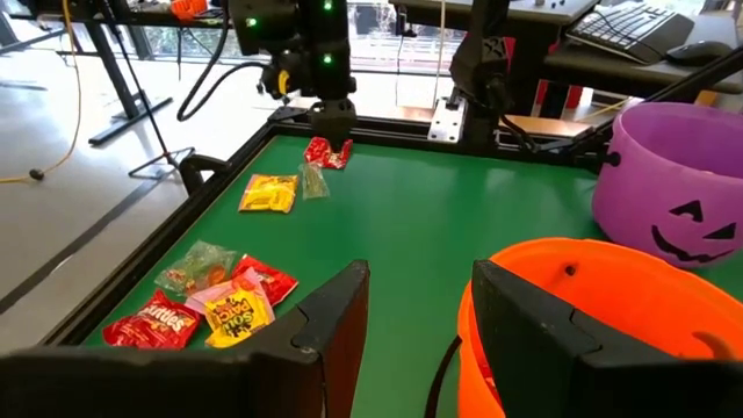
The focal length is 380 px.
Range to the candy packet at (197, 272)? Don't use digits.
four hundred ten millimetres
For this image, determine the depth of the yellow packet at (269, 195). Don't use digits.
five hundred twenty-two millimetres
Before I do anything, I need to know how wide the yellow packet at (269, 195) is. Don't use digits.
seventy-two millimetres
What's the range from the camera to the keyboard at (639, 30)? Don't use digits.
eight hundred forty-four millimetres
